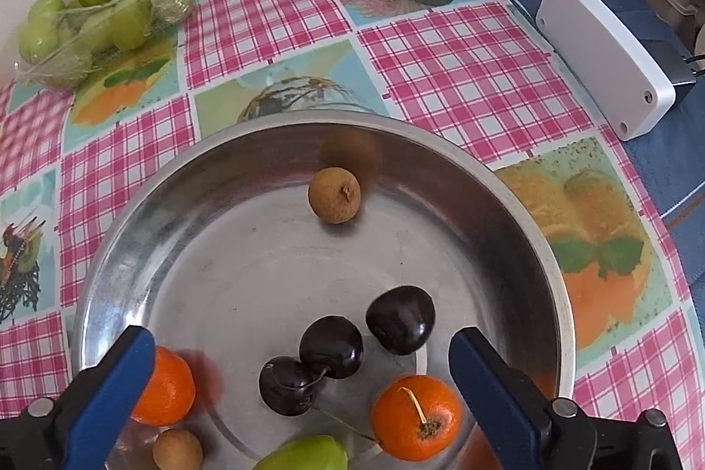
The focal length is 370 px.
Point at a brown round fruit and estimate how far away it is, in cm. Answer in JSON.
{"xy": [334, 189], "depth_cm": 17.6}
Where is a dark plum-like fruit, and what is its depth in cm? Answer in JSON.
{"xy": [401, 318], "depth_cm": 14.6}
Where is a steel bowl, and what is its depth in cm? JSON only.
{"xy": [219, 258], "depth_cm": 19.8}
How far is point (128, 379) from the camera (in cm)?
8.7
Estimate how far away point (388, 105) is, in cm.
21.0
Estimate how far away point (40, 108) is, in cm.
30.6
